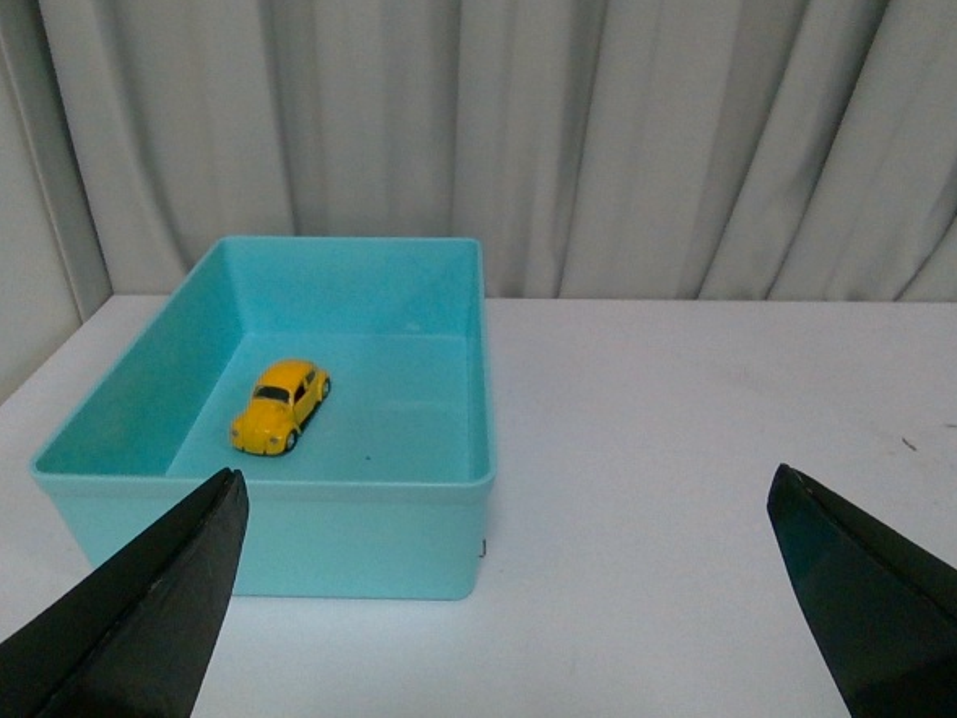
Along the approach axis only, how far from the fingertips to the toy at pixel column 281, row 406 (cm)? 30.7
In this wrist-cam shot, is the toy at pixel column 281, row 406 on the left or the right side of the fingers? left
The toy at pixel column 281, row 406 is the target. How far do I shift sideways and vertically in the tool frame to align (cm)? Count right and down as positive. (-12.3, 21.0)
